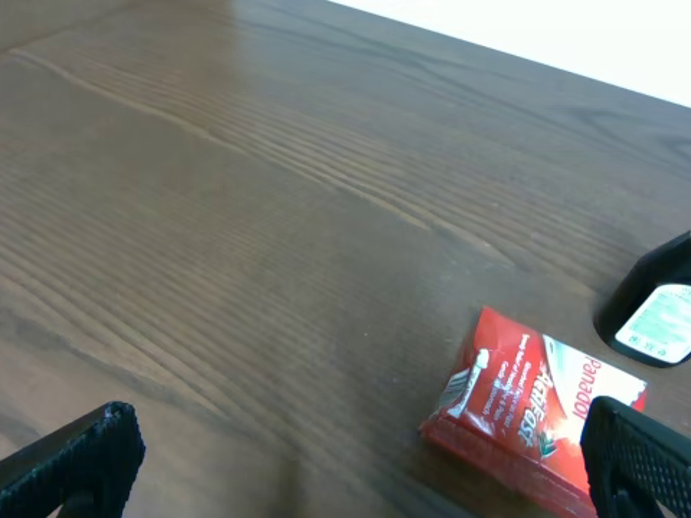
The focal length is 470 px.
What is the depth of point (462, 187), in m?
0.37
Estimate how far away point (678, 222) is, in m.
0.36
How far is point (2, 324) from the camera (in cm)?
25.1
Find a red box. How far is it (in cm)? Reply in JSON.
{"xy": [524, 386], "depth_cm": 21.5}
